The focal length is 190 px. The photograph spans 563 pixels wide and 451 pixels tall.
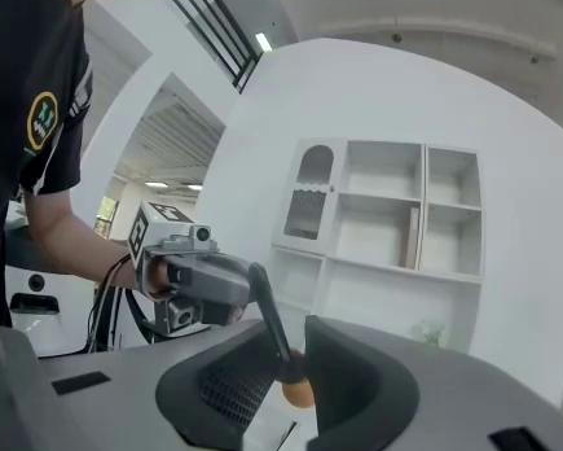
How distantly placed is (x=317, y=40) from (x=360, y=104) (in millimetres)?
1391

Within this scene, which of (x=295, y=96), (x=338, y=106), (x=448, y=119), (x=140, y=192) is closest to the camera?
(x=448, y=119)

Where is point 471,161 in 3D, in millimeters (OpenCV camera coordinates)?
(1018, -343, 747)

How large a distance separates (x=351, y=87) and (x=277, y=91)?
760 mm

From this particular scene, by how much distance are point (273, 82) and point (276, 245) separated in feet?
6.127

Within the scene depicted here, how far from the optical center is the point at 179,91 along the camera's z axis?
4.900 feet

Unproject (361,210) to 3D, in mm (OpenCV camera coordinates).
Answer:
(482, -89, 1115)

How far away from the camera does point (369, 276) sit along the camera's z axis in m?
1.022

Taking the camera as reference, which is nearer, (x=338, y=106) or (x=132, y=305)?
(x=132, y=305)

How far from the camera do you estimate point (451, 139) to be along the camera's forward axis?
97.8cm

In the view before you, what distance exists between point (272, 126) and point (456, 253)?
1682 millimetres

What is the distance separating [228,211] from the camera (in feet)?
5.108

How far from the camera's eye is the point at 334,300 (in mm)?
1068

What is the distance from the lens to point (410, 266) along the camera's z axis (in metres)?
0.737

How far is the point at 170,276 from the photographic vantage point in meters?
0.213

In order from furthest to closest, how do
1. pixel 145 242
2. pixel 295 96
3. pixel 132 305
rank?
pixel 295 96 > pixel 132 305 > pixel 145 242

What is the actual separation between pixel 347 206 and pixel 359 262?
40.0 cm

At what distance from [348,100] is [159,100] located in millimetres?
2000

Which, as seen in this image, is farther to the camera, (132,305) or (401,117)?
(401,117)

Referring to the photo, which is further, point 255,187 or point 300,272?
point 255,187

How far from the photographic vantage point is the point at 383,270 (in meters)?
0.927

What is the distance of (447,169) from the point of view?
89.7cm

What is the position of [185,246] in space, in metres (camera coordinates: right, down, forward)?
(-0.124, 0.028, 0.243)
